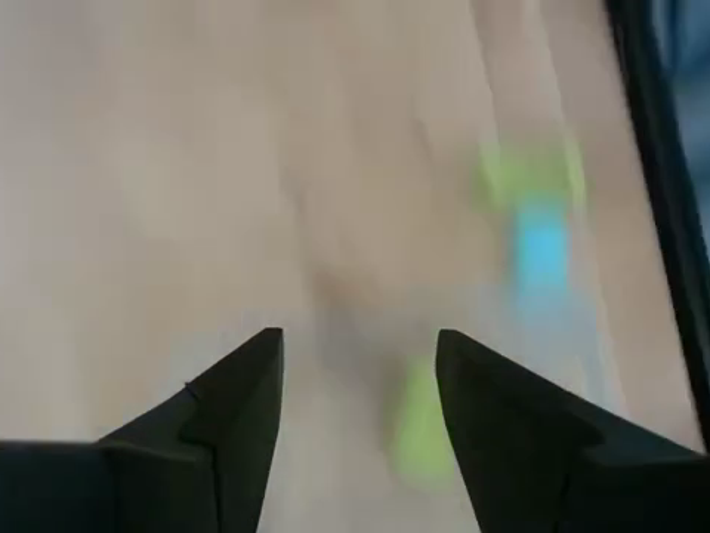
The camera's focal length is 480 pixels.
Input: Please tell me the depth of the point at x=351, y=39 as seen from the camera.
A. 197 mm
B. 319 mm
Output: B
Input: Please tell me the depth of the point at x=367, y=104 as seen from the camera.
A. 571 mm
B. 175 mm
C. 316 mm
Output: C
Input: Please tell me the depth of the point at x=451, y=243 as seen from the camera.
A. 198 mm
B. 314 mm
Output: B
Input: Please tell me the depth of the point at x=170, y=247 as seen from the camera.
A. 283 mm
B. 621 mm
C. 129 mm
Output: A
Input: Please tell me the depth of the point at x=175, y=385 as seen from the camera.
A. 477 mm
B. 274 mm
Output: B
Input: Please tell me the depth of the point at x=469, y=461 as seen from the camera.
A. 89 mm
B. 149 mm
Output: A
